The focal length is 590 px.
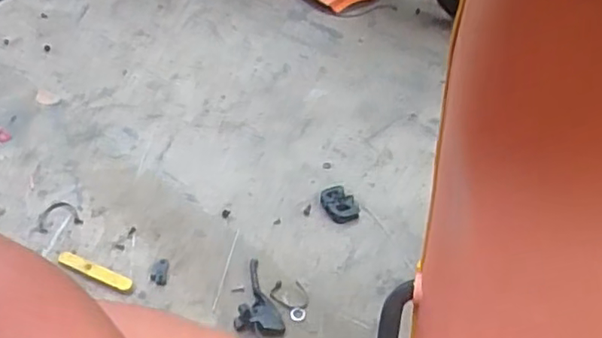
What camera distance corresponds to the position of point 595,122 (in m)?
0.420

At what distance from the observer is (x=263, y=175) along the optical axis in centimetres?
125.4

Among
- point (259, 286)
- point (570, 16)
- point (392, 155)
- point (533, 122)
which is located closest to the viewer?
point (570, 16)

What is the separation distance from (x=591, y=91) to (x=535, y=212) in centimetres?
10.9

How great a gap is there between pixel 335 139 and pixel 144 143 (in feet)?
1.390

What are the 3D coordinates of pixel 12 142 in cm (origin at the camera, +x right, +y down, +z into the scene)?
(-62.1, -5.8, 127.4)

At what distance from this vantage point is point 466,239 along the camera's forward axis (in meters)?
0.496

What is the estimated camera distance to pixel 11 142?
1.274 metres

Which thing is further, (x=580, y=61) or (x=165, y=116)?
(x=165, y=116)

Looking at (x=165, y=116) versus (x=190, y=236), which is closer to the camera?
(x=190, y=236)

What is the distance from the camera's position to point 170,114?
53.78 inches

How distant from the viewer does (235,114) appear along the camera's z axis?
1406 mm

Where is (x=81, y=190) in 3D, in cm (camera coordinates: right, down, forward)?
(-43.5, 4.3, 117.4)

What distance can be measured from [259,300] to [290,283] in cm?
6.9

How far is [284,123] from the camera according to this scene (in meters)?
1.395

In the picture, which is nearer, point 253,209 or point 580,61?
point 580,61

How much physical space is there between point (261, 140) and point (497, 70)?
96.6 centimetres

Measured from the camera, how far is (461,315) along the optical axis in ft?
1.669

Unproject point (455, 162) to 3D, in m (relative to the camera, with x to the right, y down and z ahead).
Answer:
(0.123, -0.005, 0.469)

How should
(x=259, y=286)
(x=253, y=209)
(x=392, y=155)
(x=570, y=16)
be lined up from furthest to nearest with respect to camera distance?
(x=392, y=155) > (x=253, y=209) > (x=259, y=286) > (x=570, y=16)

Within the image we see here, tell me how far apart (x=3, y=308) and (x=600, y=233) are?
16.14 inches

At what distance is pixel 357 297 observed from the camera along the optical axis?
3.382 feet

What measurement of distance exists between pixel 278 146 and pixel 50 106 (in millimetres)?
527
